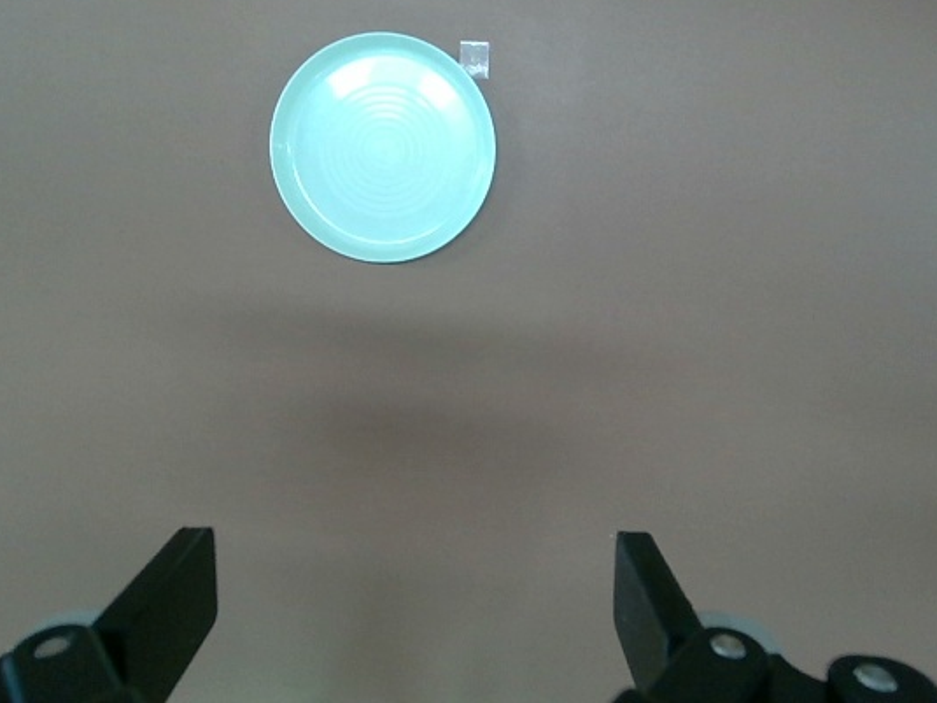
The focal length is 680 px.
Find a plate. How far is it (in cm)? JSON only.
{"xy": [382, 128], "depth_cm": 56.2}
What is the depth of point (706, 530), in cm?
62.2
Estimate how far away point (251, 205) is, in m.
0.576
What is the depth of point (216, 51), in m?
0.556
